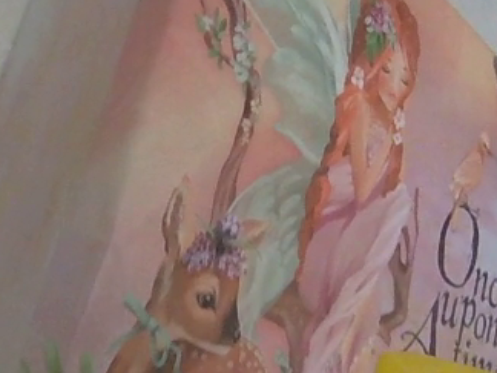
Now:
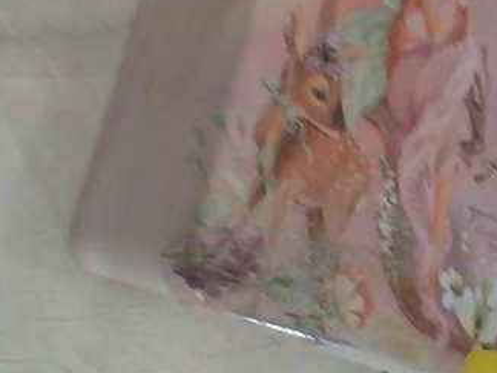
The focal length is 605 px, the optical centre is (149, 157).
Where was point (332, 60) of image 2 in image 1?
[227, 249]
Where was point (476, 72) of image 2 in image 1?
[405, 226]
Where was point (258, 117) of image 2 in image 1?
[113, 355]
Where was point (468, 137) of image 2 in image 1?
[389, 308]
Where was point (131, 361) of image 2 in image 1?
out of view
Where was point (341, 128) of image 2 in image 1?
[233, 339]
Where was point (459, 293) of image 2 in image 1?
out of view
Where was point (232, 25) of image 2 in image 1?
[88, 207]
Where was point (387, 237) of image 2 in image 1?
out of view
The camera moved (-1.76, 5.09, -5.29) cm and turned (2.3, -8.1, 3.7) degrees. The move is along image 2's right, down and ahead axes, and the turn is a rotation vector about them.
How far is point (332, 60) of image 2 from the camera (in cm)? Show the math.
Match in image 1: (227, 249)
Lens distortion: small
Corrected for the turn = (227, 249) rotated by (-2.3, 8.1, -3.7) degrees = (324, 269)
Parallax in y = 269 - 60 = 209 px
Pixels from centre = 269 - 157 = 112 px
Depth = (focal length * move down - pixels from centre * move ahead) / parallax = (605 * 5.09 - 112 * (-5.29)) / 209 = (3079.45 - (-592.48)) / 209 = 3671.93 / 209 = 17.6 cm
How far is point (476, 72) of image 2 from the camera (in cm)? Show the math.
Match in image 1: (405, 226)
Lens distortion: small
Corrected for the turn = (405, 226) rotated by (-2.3, 8.1, -3.7) degrees = (520, 236)
Parallax in y = 236 - 72 = 164 px
Pixels from centre = 236 - 157 = 79 px
Depth = (focal length * move down - pixels from centre * move ahead) / parallax = (605 * 5.09 - 79 * (-5.29)) / 164 = (3079.45 - (-417.91)) / 164 = 3497.36 / 164 = 21.3 cm
